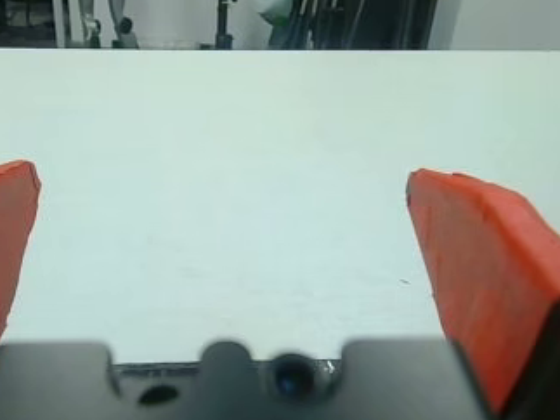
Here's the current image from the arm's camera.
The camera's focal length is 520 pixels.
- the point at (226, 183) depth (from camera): 31.0 cm
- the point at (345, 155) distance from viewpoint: 37.0 cm
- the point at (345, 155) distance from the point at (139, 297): 20.8 cm
